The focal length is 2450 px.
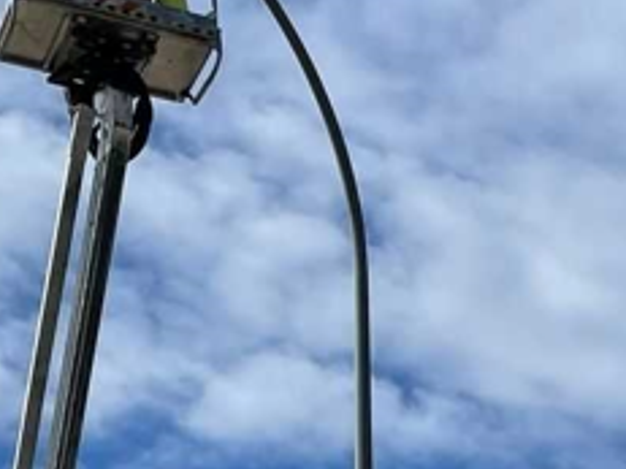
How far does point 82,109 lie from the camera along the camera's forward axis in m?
16.2

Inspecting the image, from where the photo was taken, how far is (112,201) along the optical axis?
16.0m

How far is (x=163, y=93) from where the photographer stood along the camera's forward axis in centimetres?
1656

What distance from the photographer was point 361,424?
45.0ft

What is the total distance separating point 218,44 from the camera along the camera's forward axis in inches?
641

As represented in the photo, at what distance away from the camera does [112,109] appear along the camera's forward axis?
53.2 ft

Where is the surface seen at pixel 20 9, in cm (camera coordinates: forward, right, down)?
(1597, -191, -147)

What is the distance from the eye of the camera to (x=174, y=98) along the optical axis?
16604 mm

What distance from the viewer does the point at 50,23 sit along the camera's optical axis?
52.9ft

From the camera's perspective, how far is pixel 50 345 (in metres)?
15.6

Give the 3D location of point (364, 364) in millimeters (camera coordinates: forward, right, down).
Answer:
(13978, 294, 743)
